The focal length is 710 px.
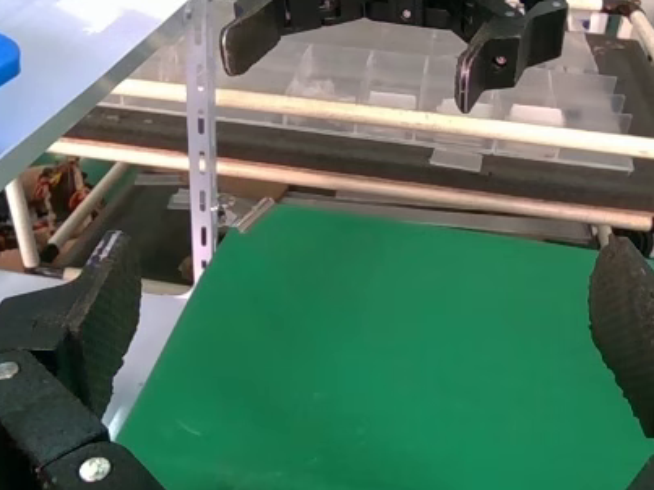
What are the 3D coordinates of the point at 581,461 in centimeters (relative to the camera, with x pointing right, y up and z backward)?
(20.8, -17.7, -57.9)

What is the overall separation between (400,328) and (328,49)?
69.4 cm

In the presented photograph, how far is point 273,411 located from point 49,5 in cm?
37.3

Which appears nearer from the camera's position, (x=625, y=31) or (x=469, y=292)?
(x=469, y=292)

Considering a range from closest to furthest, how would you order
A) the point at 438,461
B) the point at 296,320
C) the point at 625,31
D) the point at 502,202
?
1. the point at 438,461
2. the point at 296,320
3. the point at 502,202
4. the point at 625,31

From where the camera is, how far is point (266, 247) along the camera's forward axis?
787 millimetres

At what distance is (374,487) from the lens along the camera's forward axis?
54.9cm

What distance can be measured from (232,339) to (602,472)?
13.36 inches

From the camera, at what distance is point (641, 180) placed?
0.995 m

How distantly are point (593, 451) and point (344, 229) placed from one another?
361mm

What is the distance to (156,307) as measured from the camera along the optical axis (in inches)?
34.00

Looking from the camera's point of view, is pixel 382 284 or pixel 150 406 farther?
pixel 382 284

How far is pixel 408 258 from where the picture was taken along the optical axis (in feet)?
2.580

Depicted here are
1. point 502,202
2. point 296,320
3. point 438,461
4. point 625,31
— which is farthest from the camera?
point 625,31

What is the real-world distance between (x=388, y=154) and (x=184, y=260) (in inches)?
22.61

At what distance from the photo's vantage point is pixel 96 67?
469mm

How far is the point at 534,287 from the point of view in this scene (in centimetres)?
75.8

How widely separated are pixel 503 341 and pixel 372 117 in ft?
1.321

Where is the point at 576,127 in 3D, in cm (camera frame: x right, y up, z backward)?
(37.2, 17.5, -104.1)

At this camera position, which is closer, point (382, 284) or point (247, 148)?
point (382, 284)

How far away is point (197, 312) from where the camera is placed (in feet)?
2.289

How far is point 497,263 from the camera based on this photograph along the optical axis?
2.589 feet

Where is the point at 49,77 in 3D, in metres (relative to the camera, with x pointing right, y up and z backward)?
(-0.178, 0.108, -0.449)
